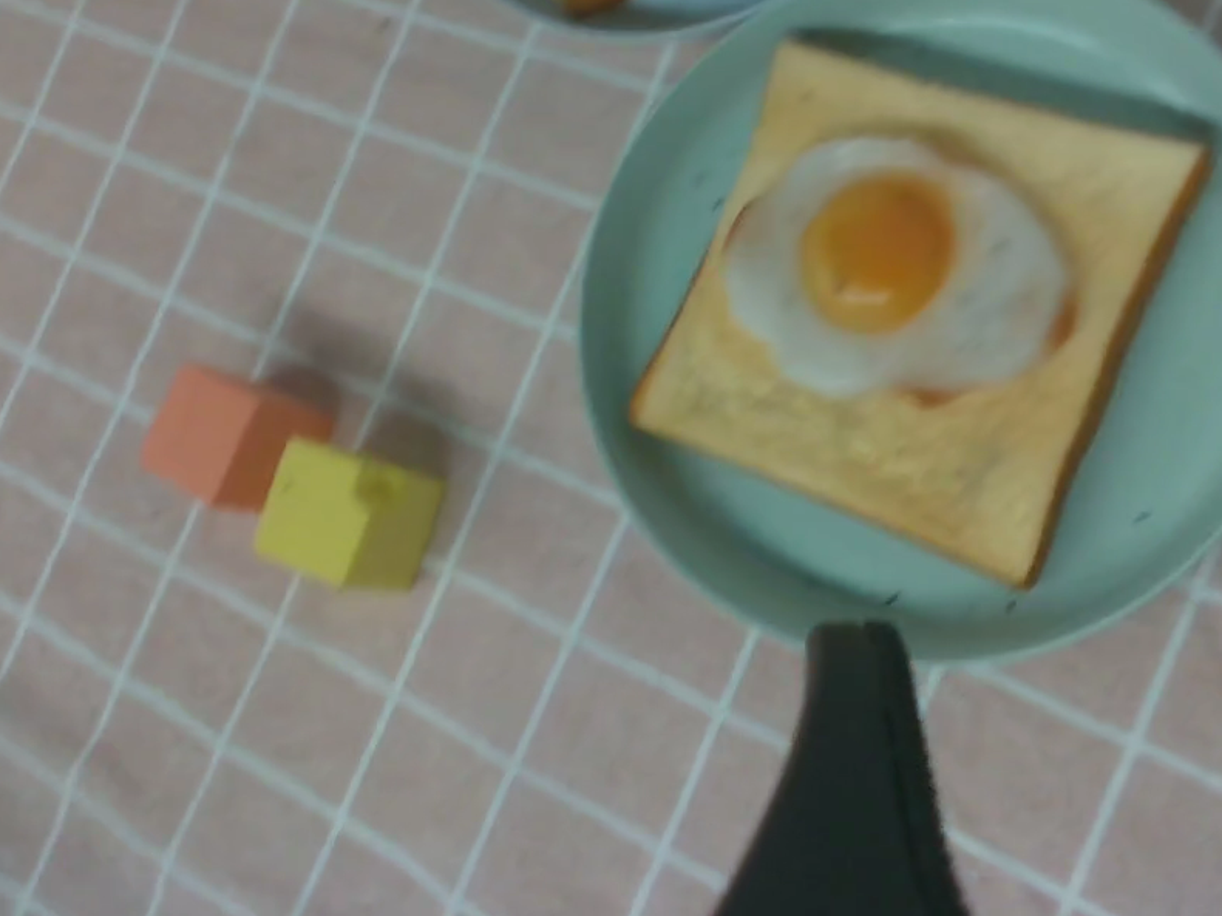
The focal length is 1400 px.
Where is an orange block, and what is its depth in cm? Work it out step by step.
Pixel: (230, 420)
Edge pixels: (205, 501), (263, 385)
Apparent size = √((263 - 205)² + (501 - 385)²) = 130 px
Actual size ≈ 3.8 cm
Distance = focal length × actual size / apparent size = 1400 × 3.8 / 130 = 40.9 cm
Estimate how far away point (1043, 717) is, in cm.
34.0
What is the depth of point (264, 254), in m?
0.47
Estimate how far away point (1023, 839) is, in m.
0.34
